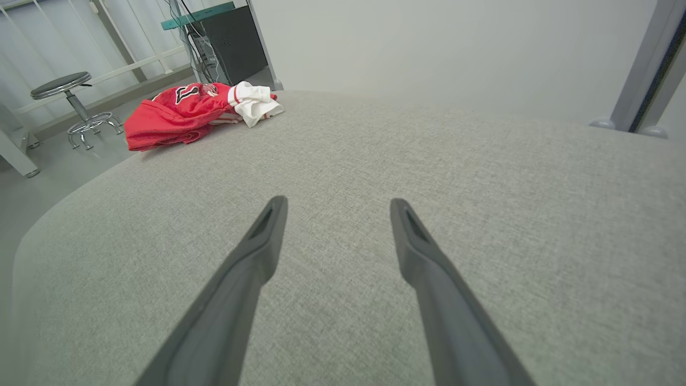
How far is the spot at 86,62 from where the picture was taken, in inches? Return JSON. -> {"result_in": 89.5}
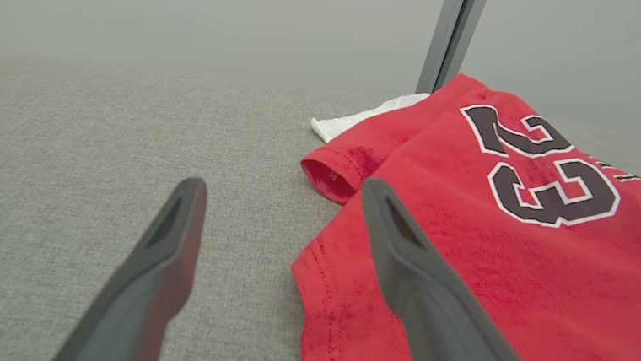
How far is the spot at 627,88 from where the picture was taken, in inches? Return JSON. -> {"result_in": 28.9}
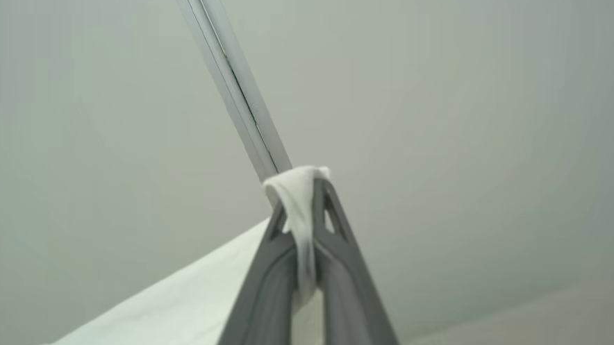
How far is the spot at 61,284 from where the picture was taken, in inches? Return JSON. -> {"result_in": 26.3}
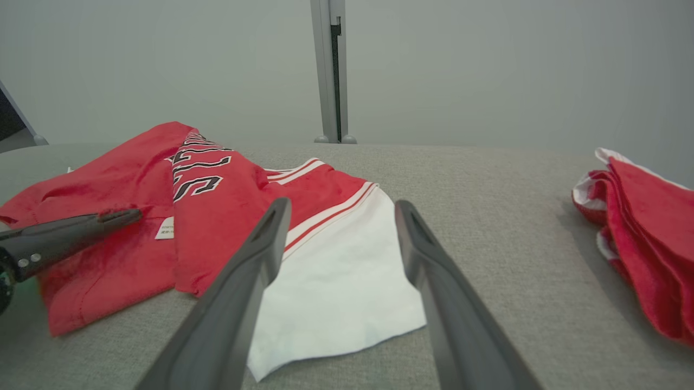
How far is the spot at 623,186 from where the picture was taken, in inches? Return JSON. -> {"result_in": 7.1}
